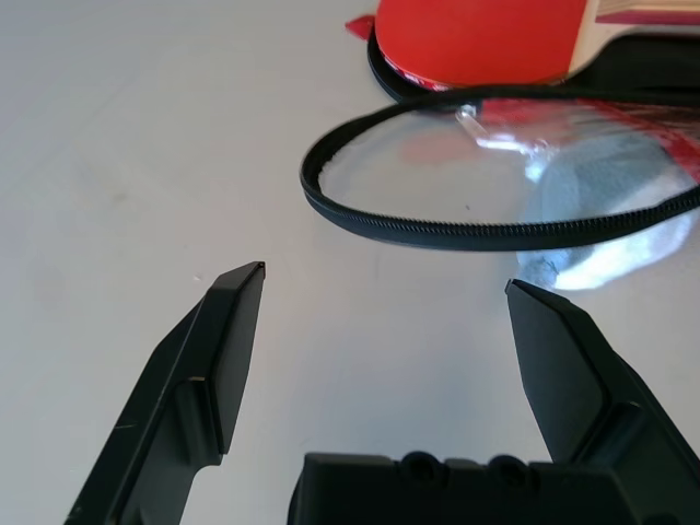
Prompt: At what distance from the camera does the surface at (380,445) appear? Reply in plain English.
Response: In camera coordinates, the surface at (380,445) has a depth of 8.6 in.

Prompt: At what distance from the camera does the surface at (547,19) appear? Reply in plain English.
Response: In camera coordinates, the surface at (547,19) has a depth of 10.8 in.

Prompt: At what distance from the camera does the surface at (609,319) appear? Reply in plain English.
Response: In camera coordinates, the surface at (609,319) has a depth of 8.6 in.

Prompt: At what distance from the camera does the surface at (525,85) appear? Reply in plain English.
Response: In camera coordinates, the surface at (525,85) has a depth of 10.2 in.

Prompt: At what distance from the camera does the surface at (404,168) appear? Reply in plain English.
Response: In camera coordinates, the surface at (404,168) has a depth of 10.9 in.

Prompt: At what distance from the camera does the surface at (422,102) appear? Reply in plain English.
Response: In camera coordinates, the surface at (422,102) has a depth of 11.0 in.

